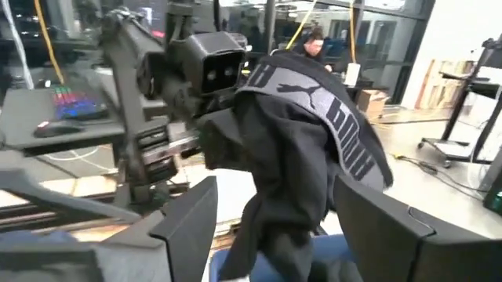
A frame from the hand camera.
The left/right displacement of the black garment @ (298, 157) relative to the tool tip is 1.9 centimeters to the right.
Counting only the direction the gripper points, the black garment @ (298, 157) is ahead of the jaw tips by 6.4 centimeters.
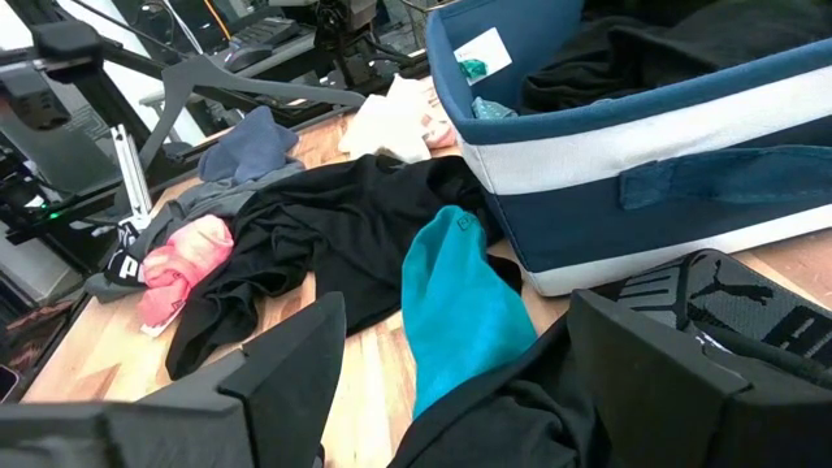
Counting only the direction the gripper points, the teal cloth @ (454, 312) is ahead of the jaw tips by 10.2 centimeters.
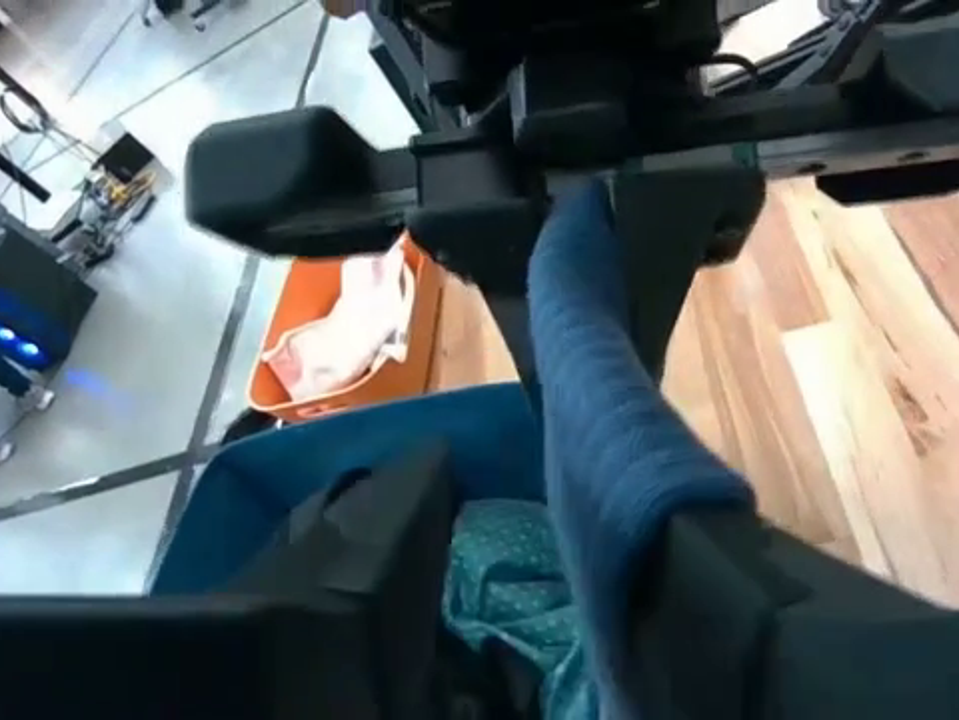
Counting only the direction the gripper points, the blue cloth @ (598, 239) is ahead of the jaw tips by 3.7 centimeters.
